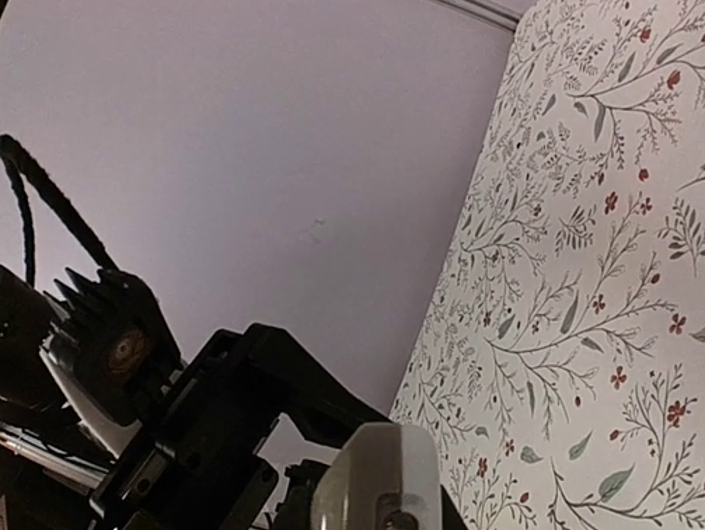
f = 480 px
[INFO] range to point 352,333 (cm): 78.0
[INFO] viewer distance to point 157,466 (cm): 17.0
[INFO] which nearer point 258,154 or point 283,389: point 283,389
